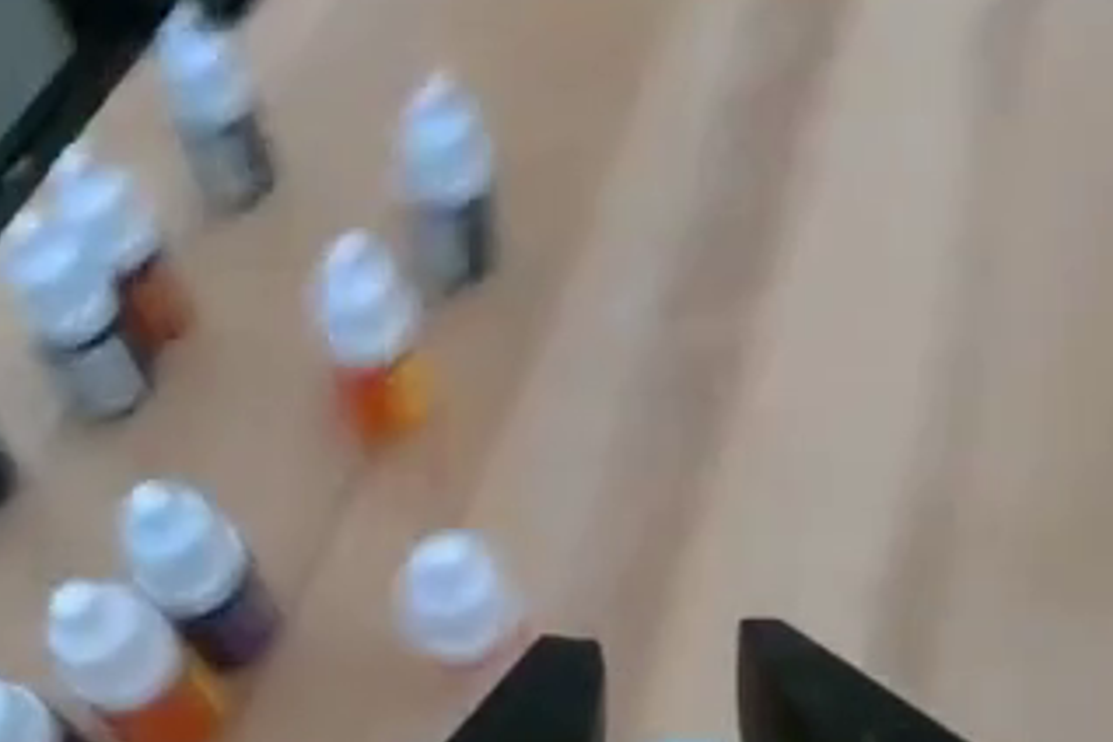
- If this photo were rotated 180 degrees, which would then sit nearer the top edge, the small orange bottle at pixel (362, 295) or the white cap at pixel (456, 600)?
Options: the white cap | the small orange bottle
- the white cap
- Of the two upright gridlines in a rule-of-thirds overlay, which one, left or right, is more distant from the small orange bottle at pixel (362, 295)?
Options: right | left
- right
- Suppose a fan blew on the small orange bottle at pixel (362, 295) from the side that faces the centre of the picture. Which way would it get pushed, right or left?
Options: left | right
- left
